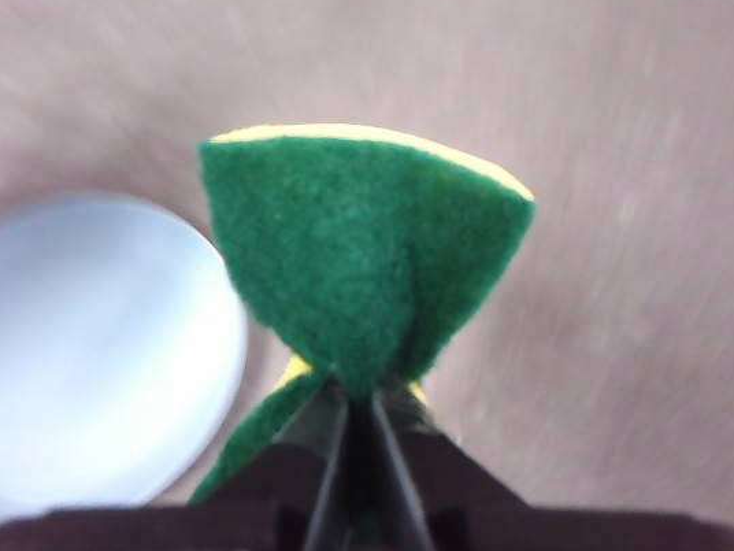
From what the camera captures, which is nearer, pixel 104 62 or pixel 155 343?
pixel 155 343

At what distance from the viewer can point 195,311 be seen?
0.37 m

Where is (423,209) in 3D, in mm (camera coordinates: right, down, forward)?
(13, -15, 139)

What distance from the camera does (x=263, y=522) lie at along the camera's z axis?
0.186ft

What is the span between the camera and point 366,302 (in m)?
0.13

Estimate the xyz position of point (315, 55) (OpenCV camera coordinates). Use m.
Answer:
(-0.040, -0.170, 0.475)

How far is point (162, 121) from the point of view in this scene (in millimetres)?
444

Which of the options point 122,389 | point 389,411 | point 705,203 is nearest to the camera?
point 389,411

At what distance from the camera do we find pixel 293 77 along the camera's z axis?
18.31 inches

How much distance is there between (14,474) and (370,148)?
0.29m

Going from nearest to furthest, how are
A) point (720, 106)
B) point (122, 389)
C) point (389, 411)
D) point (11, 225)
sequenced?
point (389, 411), point (122, 389), point (11, 225), point (720, 106)

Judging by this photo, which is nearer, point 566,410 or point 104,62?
point 566,410

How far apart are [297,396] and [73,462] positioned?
259 mm

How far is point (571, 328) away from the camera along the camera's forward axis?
14.93 inches

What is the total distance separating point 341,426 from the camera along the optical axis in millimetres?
103

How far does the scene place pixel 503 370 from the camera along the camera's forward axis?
14.44 inches

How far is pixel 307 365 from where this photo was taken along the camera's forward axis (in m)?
0.13

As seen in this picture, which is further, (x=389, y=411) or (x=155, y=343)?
(x=155, y=343)

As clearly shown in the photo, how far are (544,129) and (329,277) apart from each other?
0.36 metres

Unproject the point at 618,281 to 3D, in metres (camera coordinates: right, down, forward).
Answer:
(0.159, 0.004, 0.393)

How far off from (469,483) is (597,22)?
0.50m

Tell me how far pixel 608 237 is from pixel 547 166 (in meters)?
0.07

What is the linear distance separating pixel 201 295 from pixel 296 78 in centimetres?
19.1
